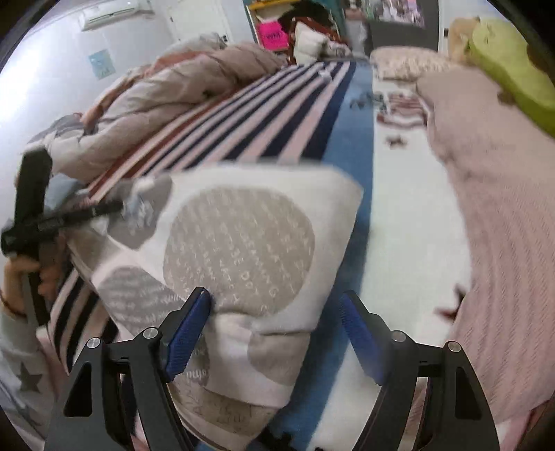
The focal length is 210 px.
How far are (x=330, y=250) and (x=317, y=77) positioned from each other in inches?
29.54

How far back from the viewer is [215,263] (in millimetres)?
128

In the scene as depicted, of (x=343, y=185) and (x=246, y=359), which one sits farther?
(x=343, y=185)

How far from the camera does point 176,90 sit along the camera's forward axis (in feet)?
1.836

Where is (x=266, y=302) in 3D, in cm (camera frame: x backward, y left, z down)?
(-11.0, 0.3, 3.5)

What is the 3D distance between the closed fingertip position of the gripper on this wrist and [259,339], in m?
0.033

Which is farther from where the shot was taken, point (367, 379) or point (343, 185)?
point (343, 185)

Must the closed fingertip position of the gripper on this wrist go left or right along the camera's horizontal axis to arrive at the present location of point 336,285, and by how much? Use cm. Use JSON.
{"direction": "right", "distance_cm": 4.5}

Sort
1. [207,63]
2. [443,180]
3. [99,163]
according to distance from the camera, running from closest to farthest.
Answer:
[443,180], [99,163], [207,63]

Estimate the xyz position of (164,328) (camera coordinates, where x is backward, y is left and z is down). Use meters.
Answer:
(-0.075, 0.045, 0.038)

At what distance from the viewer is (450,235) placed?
0.458ft

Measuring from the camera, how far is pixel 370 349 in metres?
0.067

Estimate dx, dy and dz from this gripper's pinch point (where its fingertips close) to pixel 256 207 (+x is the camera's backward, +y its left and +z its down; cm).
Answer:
(-0.9, 1.1, -5.5)

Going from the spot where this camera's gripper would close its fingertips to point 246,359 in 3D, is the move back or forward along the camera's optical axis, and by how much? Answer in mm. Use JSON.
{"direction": "back", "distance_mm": 31}

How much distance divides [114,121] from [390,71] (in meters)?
0.894

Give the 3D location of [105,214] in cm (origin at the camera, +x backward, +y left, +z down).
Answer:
(-17.8, 18.0, -2.4)

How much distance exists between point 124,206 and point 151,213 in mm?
54

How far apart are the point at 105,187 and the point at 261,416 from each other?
581 mm

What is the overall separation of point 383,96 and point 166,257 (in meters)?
0.522

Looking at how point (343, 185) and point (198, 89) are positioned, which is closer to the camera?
point (343, 185)

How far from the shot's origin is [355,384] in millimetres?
103

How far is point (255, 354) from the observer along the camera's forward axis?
0.323ft

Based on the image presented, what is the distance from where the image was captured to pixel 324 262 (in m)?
0.120

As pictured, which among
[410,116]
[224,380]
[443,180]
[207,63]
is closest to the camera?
[224,380]

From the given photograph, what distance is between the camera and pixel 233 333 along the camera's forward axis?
0.104 metres

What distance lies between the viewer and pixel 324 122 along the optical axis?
32.4cm

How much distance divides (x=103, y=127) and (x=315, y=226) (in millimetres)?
804
